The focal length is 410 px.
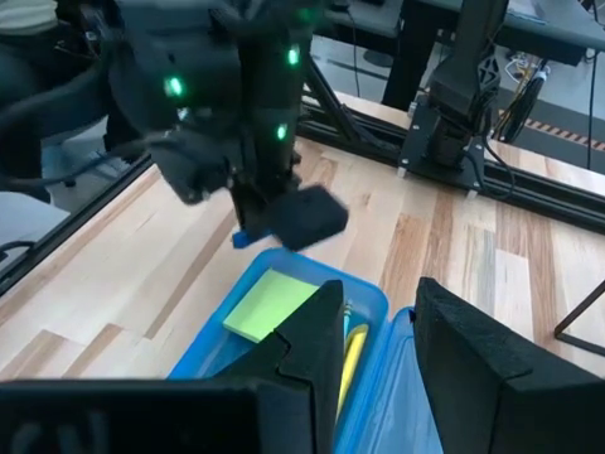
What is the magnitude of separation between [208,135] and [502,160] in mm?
519

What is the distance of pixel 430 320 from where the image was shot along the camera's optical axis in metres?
0.083

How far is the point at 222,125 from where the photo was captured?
0.988 ft

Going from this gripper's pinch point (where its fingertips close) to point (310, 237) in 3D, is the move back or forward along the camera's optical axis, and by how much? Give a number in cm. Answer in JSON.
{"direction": "forward", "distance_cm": 20.9}

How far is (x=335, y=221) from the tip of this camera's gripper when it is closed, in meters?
0.219

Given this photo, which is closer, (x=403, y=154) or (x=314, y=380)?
(x=314, y=380)

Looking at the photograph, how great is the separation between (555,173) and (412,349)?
48.4 cm

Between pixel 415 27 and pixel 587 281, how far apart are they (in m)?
0.646

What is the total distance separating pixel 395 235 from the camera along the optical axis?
20.55 inches

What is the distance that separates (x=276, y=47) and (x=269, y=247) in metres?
0.245

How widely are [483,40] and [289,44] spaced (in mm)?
297

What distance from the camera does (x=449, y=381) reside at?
2.93 inches

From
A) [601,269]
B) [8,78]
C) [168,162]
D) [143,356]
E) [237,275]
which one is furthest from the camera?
[8,78]

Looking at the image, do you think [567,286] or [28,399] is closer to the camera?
[28,399]

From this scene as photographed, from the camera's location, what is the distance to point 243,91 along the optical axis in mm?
295

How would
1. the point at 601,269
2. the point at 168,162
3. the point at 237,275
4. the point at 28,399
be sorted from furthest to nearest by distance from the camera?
the point at 601,269
the point at 237,275
the point at 168,162
the point at 28,399

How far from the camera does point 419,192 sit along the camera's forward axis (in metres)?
0.599

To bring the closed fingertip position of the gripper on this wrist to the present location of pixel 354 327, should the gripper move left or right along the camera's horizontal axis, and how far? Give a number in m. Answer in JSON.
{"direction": "right", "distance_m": 0.032}

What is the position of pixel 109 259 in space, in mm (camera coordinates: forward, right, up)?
(435, -198, -33)

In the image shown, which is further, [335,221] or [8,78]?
[8,78]

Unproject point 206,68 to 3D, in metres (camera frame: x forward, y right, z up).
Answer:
(0.257, -0.059, 0.098)

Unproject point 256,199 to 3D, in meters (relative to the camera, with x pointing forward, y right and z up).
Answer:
(0.357, -0.039, 0.023)

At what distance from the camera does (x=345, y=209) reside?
33.3 centimetres

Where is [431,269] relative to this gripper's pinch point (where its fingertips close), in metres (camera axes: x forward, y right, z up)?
(0.377, 0.138, -0.033)

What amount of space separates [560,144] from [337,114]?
238.3 cm

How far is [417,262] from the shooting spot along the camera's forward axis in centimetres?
49.1

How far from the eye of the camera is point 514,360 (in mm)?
60
